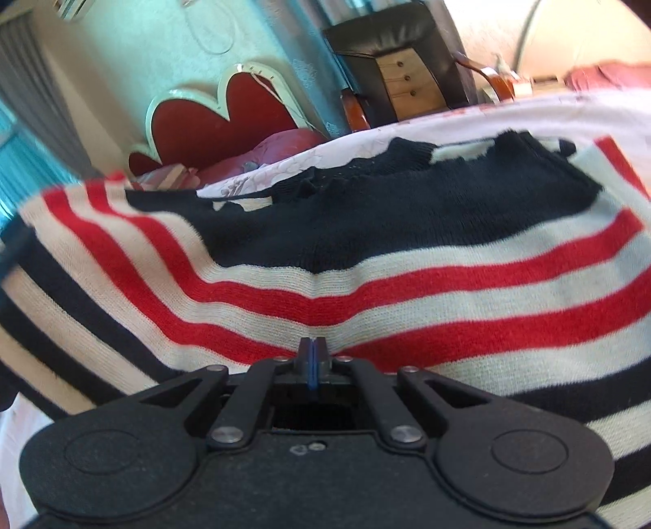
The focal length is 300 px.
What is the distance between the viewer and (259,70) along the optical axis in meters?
1.214

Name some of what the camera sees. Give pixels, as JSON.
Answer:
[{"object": "bunched sweater", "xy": [366, 285]}]

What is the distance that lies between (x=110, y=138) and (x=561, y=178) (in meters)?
2.563

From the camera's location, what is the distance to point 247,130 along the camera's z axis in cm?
147.1

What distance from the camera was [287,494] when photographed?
1.69 inches

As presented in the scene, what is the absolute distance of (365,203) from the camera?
22.0 cm

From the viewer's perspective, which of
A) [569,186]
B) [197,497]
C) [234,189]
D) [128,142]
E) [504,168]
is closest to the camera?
[197,497]

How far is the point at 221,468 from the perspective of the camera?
1.87 inches

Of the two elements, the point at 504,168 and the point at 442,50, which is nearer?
the point at 504,168

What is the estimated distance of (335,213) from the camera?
230 millimetres

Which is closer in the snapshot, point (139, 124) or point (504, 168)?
point (504, 168)

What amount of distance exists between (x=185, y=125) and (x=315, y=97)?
817 mm

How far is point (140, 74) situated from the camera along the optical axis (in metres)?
1.311

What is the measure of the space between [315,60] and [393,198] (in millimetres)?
1278

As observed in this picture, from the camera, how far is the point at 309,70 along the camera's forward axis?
113.8cm

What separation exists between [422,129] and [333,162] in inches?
3.85

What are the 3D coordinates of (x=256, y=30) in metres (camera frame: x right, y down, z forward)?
(-0.310, -1.208, 1.083)

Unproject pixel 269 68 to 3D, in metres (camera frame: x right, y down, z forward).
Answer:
(-0.247, -1.034, 1.216)
